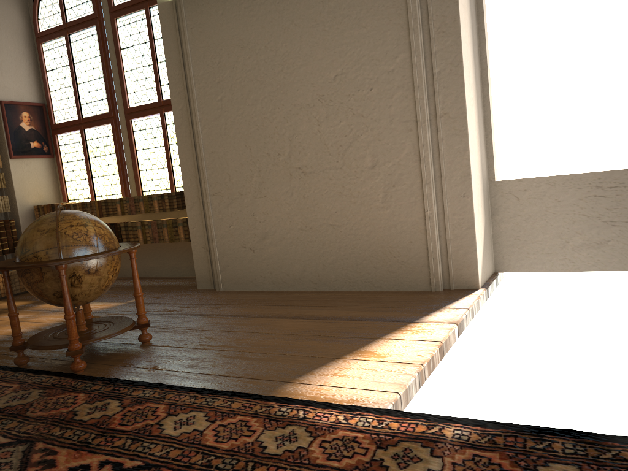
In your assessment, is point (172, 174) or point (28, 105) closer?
point (172, 174)

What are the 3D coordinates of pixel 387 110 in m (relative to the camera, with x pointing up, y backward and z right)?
(1.52, -6.09, 0.82)

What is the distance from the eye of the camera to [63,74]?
32.1 feet

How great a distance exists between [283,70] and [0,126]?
5.82 meters

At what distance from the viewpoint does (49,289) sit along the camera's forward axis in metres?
4.73

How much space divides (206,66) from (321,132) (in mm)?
1897

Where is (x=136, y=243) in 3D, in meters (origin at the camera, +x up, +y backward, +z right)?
(0.03, -5.29, -1.73)

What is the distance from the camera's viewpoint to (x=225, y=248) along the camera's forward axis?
294 inches

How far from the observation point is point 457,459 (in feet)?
8.56

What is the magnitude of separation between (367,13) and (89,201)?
5.61 meters

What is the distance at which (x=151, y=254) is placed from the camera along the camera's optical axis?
31.2 feet

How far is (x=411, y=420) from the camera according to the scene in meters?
3.06

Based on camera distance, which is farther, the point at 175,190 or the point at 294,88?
the point at 175,190

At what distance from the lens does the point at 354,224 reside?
6512 millimetres

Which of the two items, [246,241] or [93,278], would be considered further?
[246,241]

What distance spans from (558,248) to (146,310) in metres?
5.08

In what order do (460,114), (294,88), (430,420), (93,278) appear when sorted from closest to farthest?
1. (430,420)
2. (93,278)
3. (460,114)
4. (294,88)

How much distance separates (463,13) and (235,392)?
4.58 meters

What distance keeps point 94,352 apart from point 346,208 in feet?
10.4

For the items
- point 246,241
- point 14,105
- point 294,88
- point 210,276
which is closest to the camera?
point 294,88

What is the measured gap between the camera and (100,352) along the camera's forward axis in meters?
5.22

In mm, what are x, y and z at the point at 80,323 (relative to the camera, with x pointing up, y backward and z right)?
(-729, -5140, -2206)

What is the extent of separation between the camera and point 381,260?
6421mm
